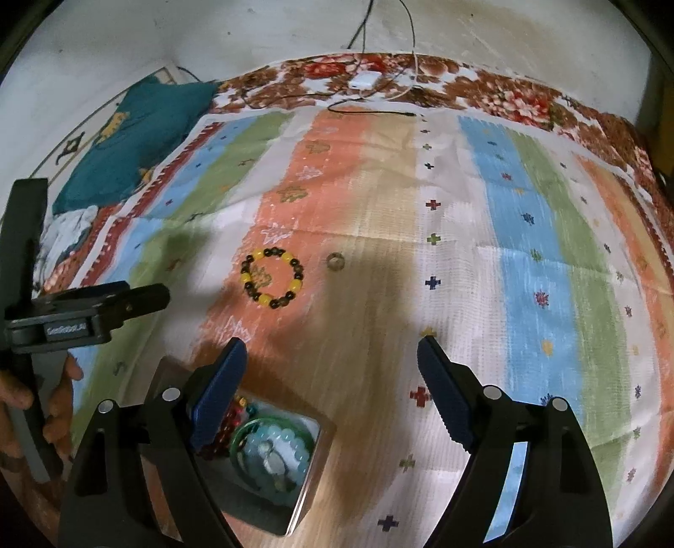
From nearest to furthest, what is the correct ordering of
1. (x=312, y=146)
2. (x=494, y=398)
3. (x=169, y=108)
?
(x=494, y=398) < (x=312, y=146) < (x=169, y=108)

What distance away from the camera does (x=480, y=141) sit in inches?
15.71

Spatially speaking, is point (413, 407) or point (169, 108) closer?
point (413, 407)

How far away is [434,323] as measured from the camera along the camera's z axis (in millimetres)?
228

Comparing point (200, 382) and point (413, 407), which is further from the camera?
point (413, 407)

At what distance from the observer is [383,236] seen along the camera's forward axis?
0.965 feet

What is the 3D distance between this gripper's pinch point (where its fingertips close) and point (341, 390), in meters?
0.100

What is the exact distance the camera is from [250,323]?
25.2 centimetres

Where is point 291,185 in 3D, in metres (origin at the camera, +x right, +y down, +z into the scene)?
(-0.065, -0.134, 0.362)

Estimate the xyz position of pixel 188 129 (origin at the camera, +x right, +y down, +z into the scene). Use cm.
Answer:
(-43.3, -43.3, 58.4)

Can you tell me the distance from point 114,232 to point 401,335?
542mm

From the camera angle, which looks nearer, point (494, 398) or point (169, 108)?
point (494, 398)

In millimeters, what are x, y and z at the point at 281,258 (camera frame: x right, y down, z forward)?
(-63, -21, 295)

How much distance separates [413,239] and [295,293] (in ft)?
0.479

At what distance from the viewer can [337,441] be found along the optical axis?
18.1 centimetres

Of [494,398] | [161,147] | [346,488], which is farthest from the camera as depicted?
[161,147]

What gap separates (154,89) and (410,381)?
3.733 feet

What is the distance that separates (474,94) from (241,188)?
0.658 metres

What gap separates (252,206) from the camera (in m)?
0.339

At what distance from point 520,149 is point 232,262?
0.571 metres

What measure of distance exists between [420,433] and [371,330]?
0.343 feet

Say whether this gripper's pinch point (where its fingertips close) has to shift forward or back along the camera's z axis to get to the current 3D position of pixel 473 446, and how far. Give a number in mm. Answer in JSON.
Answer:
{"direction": "back", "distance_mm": 72}

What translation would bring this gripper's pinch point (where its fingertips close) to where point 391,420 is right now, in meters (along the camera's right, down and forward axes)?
(0.044, 0.080, 0.055)

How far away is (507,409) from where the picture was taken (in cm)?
6.2

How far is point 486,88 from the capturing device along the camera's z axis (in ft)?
1.665

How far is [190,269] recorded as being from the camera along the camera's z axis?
0.991ft

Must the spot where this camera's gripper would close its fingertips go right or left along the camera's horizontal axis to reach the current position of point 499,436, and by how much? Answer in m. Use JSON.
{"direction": "right", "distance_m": 0.045}
